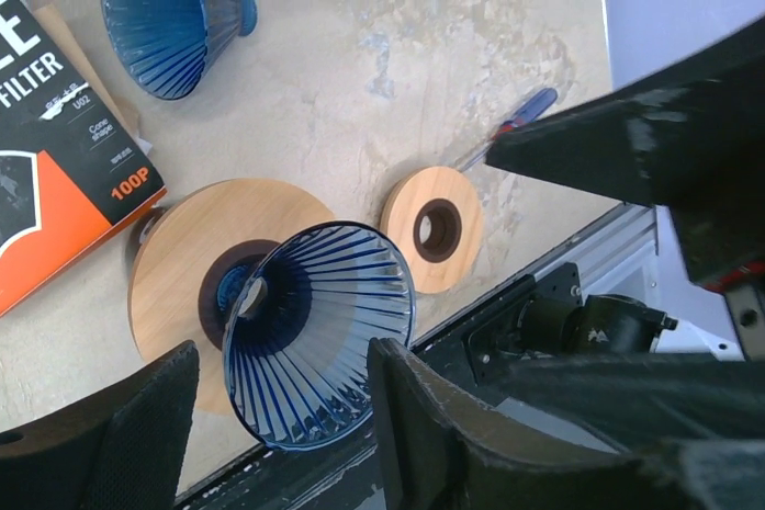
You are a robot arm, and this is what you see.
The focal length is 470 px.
What's the horizontal offset of the round wooden collar at (434, 196) from the tool tip in this view? Give it in cm. Tell me briefly. Estimate: 11.7 cm to the right.
tcp to the round wooden collar at (434, 196) along the approach axis, how far
Give it in cm. Tell me briefly. 25.8 cm or so.
What's the spacing between the jaw tips and the box at (0, 172)? Give it in cm. Tell me briefly. Roughly 20.0 cm.
